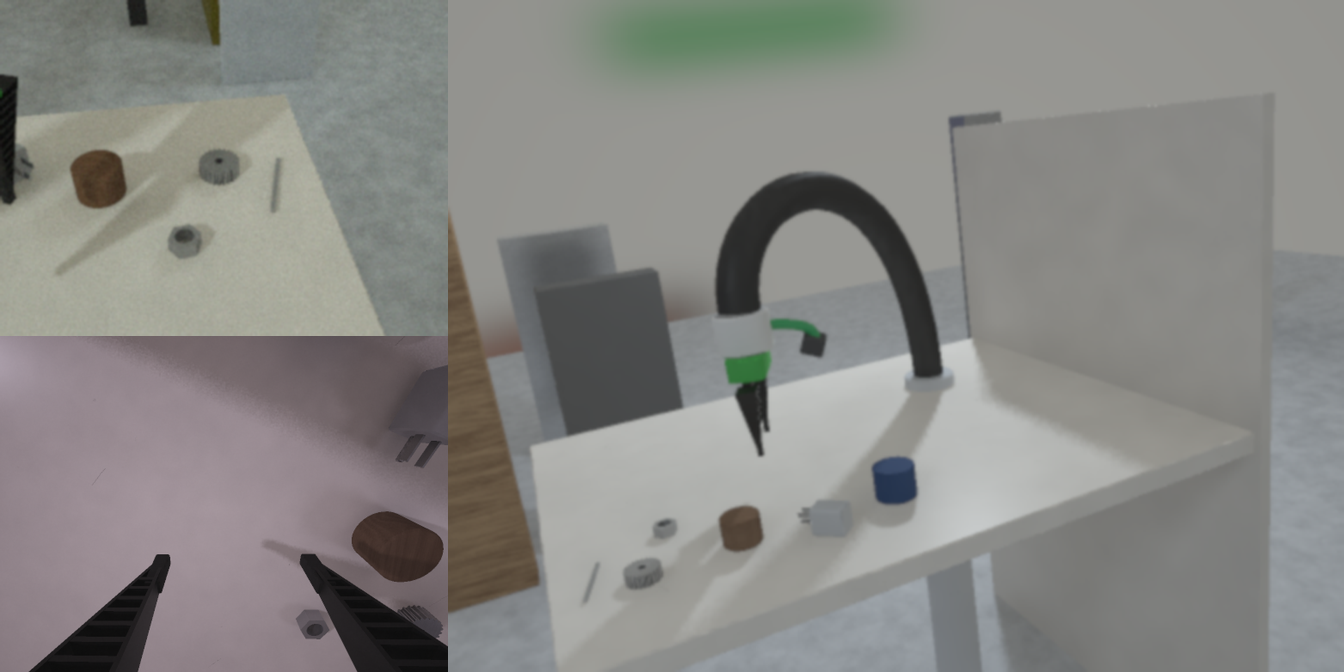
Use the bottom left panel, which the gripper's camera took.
Query: Camera distance of the plug at <441, 409>? A rough figure will do. Write numbers in words.
Result: one hundred thirty-eight millimetres
Query: Is the gear at <422, 619> in front of the surface at <28, 339>, as seen from the camera? Return a boolean.
Result: false
Query: How far back from the lens is the nut at <310, 619>? A rough figure will do. Write numbers in words.
Result: two hundred twenty-three millimetres
Query: Please verify whether the lens is less than 100 millimetres from the cylinder at <398, 546>. Return a boolean.
Result: false
Query: how about the surface at <11, 614>, is it farther than 500 millimetres from the camera
Return a boolean.
Result: false
Query: Need depth of the surface at <37, 412> from the camera. A rough figure will do. Write numbers in words.
Result: one hundred fifty-six millimetres
Query: Looking at this photo, is the surface at <124, 417> or the surface at <352, 563> farther from where the picture was taken?
Result: the surface at <352, 563>
Query: How far from the camera would you say the surface at <37, 478> is? A rough figure will do. Write numbers in words.
Result: one hundred seventy-four millimetres
